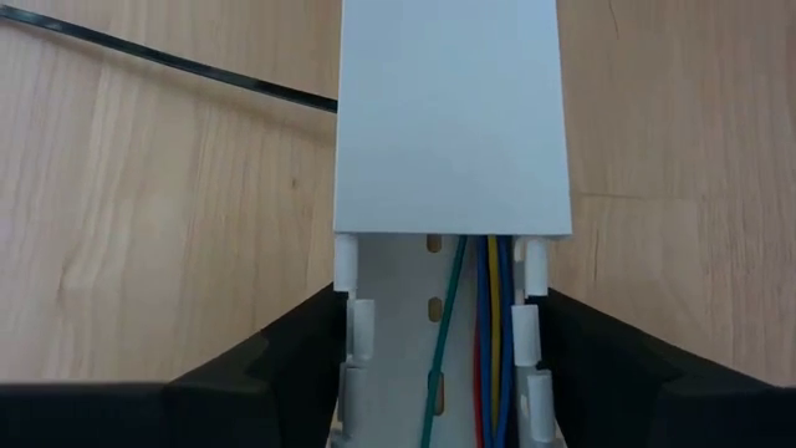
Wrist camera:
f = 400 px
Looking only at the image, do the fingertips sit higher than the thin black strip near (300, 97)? No.
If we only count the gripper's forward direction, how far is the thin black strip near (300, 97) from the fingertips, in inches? It's 2 in.
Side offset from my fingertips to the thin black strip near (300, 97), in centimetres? 5 cm to the left to line up with the thin black strip near (300, 97).
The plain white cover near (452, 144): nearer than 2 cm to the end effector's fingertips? no
